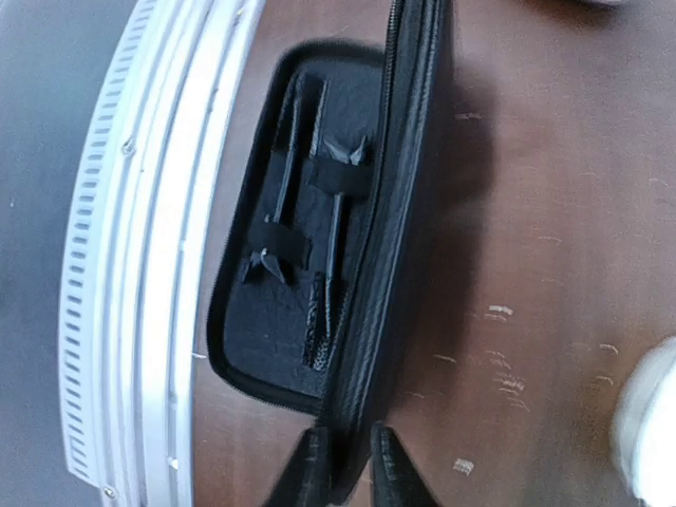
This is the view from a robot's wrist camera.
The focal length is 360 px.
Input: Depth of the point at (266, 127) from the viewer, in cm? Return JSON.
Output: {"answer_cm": 21.6}
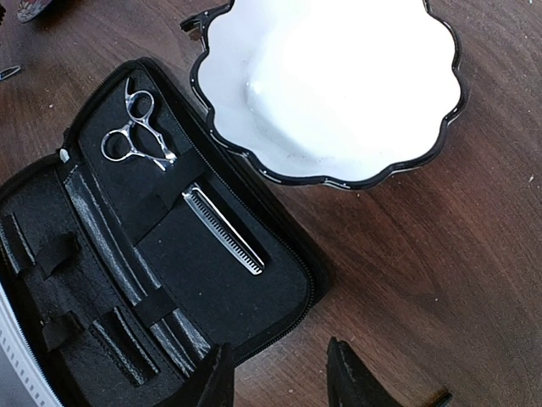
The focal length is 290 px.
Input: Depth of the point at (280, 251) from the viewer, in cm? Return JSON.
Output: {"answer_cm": 15.9}
